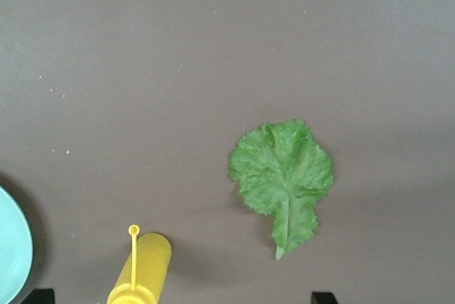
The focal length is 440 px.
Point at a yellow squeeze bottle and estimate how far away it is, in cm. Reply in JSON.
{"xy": [134, 296], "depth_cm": 40.4}
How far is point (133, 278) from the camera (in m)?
0.398
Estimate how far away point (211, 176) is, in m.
0.536
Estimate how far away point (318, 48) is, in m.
0.510
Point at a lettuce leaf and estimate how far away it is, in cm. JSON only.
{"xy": [282, 172], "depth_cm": 51.7}
